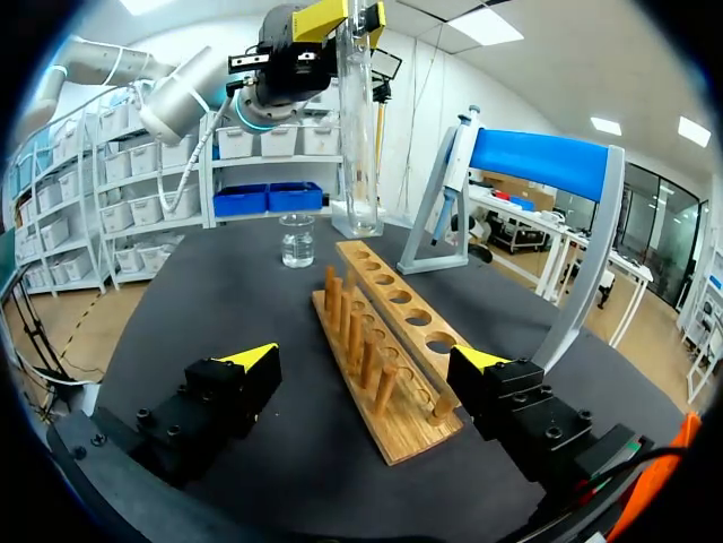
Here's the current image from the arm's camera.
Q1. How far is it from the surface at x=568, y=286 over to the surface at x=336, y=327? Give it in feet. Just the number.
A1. 10.2

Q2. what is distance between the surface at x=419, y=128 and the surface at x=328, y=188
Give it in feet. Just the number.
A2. 4.3

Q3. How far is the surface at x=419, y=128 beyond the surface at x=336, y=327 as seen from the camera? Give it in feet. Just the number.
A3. 7.1

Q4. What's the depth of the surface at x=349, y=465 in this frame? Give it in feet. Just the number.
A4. 0.4

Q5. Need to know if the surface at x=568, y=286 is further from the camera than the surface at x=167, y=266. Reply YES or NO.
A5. YES.

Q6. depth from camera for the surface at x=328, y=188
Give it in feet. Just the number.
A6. 7.6

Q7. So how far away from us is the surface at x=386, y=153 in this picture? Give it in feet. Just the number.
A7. 7.8

